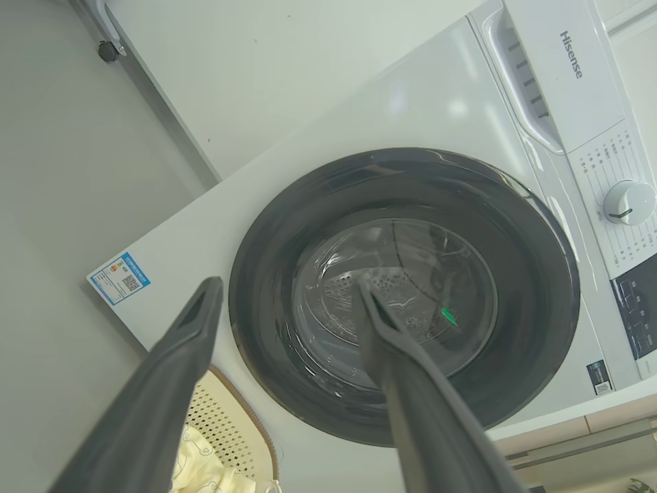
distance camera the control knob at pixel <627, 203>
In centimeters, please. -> Roughly 38.4 centimeters
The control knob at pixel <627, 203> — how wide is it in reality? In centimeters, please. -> Roughly 5.9 centimeters
